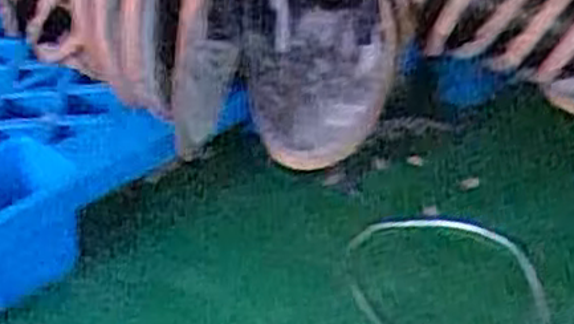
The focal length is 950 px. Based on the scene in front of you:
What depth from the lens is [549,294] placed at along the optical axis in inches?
41.90

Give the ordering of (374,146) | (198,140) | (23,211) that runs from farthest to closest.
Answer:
(374,146)
(198,140)
(23,211)

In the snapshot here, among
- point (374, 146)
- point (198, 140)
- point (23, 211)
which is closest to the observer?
point (23, 211)

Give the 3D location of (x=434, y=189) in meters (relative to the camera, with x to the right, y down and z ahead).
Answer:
(0.180, 0.033, 1.160)

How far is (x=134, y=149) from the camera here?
110.4cm

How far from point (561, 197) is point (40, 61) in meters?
0.683

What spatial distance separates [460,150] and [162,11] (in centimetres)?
40.2

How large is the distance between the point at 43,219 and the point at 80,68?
28.6cm

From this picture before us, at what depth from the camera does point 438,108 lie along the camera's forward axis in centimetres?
121.2

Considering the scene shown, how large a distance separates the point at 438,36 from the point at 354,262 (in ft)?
0.944

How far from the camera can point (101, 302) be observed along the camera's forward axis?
1.088 metres

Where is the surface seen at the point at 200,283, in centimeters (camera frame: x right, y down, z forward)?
(-10.0, 14.1, 110.5)

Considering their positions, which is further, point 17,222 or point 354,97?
point 354,97

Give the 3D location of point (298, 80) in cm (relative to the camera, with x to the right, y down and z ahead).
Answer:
(1.4, -9.7, 114.3)

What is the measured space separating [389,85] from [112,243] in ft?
1.257

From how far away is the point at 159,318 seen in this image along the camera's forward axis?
1097mm

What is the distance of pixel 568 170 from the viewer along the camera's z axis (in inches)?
43.33

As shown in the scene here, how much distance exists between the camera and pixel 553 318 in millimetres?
1040

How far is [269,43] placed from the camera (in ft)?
3.653

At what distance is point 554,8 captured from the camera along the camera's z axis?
107.5 cm

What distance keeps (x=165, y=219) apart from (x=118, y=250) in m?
0.063

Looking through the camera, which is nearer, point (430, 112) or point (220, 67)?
point (220, 67)
